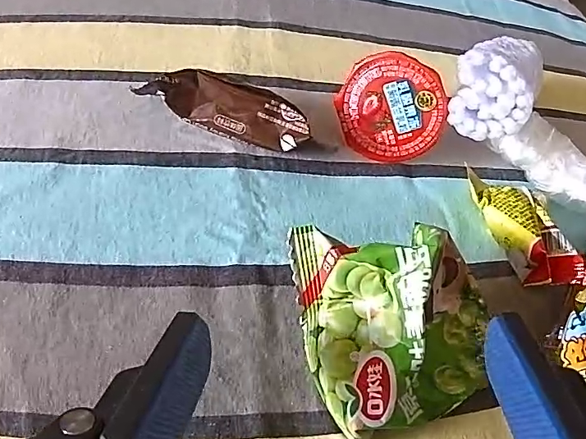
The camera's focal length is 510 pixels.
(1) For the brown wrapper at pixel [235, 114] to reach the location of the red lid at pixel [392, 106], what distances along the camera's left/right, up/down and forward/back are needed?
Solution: 0.062 m to the right, 0.005 m up, 0.013 m forward
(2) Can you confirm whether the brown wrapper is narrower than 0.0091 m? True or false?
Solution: false
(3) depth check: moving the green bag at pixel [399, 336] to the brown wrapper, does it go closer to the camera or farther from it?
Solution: farther
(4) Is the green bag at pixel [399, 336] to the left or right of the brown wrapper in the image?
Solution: right
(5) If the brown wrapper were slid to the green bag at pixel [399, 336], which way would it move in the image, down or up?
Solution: down
